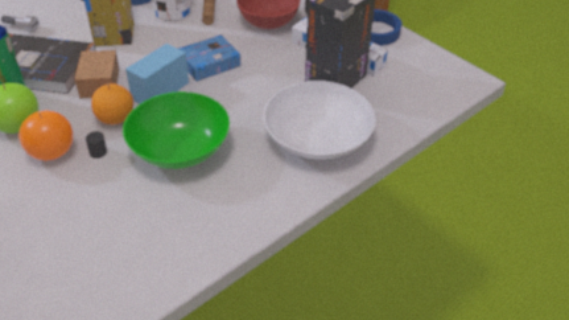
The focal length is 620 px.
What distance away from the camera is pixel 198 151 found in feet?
3.143

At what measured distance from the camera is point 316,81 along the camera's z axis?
3.352ft

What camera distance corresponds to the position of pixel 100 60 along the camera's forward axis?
105.9 centimetres

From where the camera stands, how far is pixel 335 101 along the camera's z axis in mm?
1021

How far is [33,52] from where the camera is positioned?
3.625 ft

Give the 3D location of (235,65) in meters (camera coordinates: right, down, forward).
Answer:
(-0.089, -0.171, 1.112)

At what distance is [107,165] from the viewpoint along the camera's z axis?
3.083ft

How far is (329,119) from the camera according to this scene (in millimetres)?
1013

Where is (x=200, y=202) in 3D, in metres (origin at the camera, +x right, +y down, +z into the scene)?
(-0.120, 0.059, 0.890)

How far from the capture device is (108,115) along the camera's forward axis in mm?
968

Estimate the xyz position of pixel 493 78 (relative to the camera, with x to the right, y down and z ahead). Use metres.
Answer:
(0.374, -0.147, 1.104)

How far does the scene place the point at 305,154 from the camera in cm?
90.4
